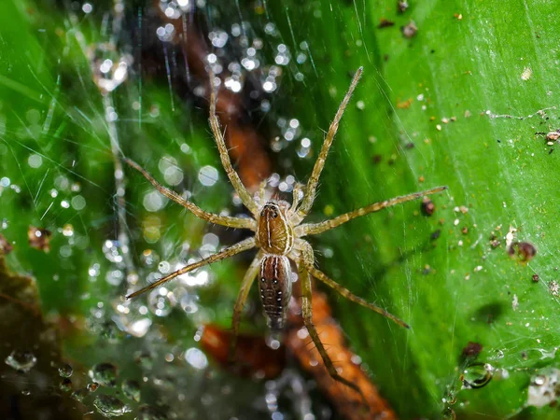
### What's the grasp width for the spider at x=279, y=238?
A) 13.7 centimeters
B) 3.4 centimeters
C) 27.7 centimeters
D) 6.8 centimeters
B

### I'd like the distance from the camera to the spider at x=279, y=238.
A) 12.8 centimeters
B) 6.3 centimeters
B

